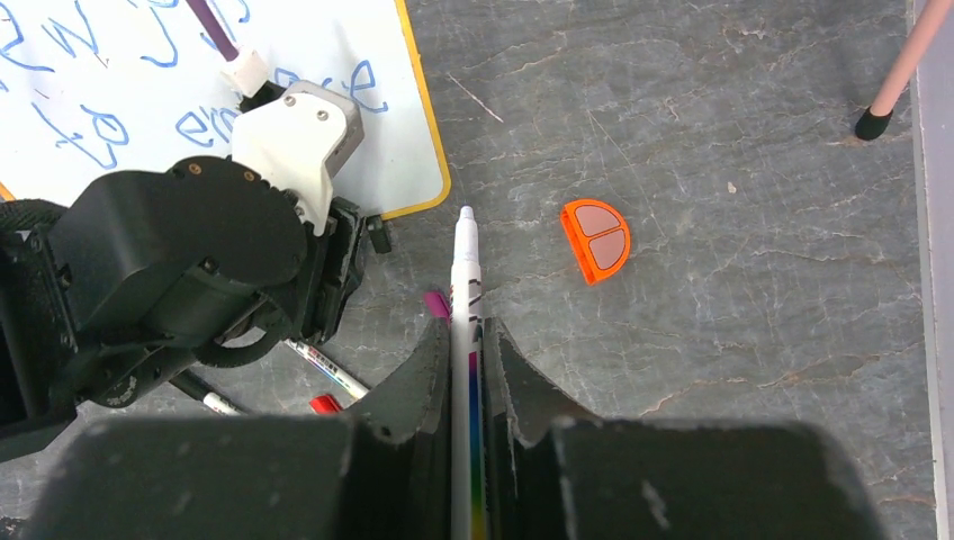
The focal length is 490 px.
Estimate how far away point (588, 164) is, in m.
0.411
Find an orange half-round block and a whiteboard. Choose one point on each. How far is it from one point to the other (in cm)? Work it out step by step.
Orange half-round block: at (594, 225), depth ≈ 36.8 cm
Whiteboard: at (120, 101), depth ≈ 30.7 cm
Difference across the image ≈ 32.5 cm
Depth difference = 36.8 - 30.7 = 6.1 cm
Total distance = √(difference across the image² + depth difference²) = √(32.5² + 6.1²) = 33.1 cm
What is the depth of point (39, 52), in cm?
28.7
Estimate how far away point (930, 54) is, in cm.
41.2
